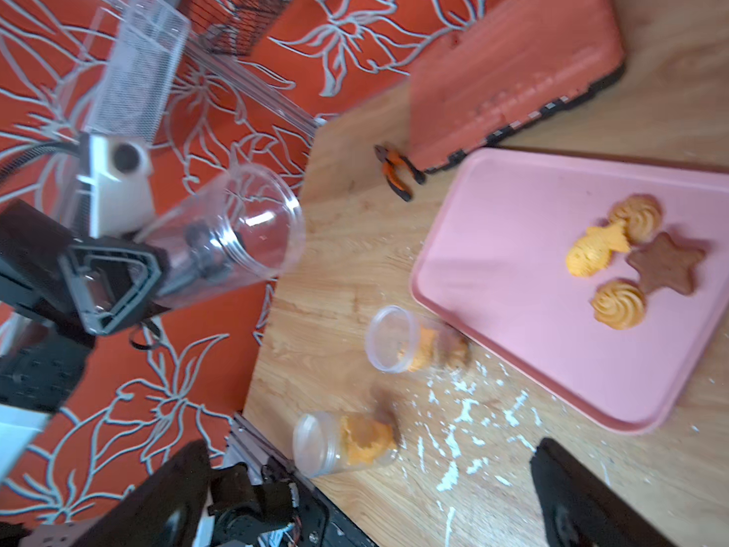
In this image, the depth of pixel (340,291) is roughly 64.0 cm.
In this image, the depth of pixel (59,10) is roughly 60.3 cm.
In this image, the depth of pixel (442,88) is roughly 48.2 cm.
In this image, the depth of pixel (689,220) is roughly 28.1 cm.
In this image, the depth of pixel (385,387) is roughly 49.5 cm.
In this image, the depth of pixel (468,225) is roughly 45.2 cm.
